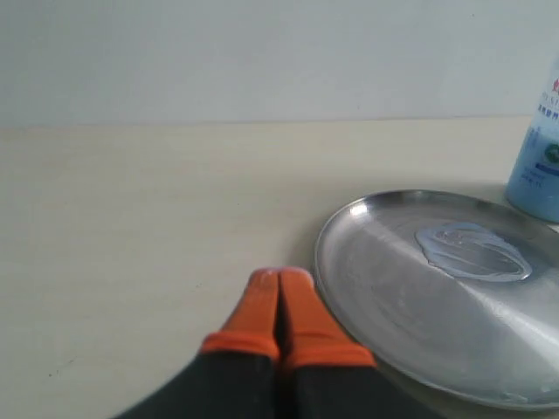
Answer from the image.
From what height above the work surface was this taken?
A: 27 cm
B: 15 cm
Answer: A
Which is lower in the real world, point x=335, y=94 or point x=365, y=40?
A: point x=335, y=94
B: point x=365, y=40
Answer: A
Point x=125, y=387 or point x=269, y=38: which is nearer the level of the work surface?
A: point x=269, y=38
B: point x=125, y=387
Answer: B
